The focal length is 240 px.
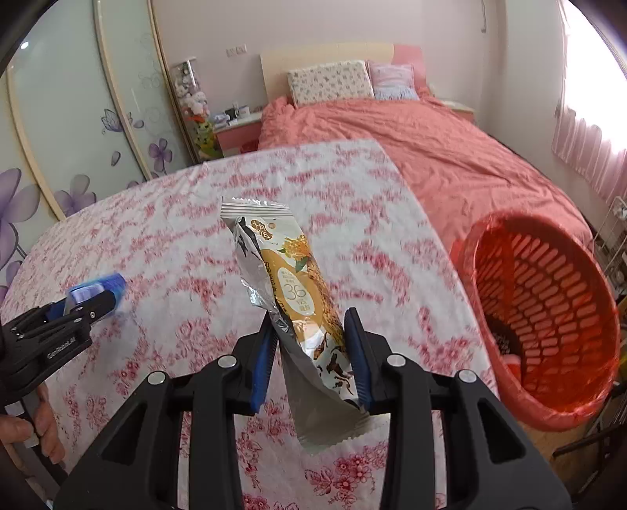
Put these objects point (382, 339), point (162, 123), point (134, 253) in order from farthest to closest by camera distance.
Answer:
point (162, 123)
point (134, 253)
point (382, 339)

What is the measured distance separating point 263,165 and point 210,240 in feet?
0.58

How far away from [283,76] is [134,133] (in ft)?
4.23

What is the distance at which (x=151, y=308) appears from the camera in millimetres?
197

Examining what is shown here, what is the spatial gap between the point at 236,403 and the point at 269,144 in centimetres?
132.0

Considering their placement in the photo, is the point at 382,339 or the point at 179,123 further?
the point at 179,123

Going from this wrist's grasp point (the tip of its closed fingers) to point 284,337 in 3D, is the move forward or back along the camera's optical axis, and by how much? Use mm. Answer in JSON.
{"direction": "back", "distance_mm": 35}

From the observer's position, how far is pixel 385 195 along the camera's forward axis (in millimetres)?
274

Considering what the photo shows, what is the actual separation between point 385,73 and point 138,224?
218.7 cm

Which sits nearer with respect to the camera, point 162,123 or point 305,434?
point 305,434

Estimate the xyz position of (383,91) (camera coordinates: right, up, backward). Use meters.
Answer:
(0.585, 1.375, -1.625)

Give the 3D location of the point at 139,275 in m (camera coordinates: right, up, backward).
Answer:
(-0.204, -0.022, -0.231)

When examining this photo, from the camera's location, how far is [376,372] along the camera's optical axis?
72mm

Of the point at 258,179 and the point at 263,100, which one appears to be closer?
the point at 258,179

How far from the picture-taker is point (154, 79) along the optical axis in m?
1.30

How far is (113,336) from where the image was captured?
176 millimetres

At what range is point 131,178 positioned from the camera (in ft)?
4.01

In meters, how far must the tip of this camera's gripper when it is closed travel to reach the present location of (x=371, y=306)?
0.07

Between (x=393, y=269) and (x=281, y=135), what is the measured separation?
1.23 m

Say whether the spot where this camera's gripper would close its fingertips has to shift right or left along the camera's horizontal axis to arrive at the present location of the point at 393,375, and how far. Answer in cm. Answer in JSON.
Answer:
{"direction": "right", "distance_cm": 2.5}

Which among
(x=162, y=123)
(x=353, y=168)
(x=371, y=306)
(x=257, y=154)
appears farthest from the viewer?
(x=162, y=123)

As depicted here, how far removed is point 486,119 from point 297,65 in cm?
227.2

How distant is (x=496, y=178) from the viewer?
74.3cm

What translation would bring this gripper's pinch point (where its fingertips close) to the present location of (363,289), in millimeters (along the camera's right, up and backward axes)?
(39, 10, -61)

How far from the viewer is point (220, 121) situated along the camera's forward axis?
170.3 centimetres

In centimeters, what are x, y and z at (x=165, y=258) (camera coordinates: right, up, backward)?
(-17.1, -0.2, -24.4)

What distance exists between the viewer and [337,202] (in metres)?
0.27
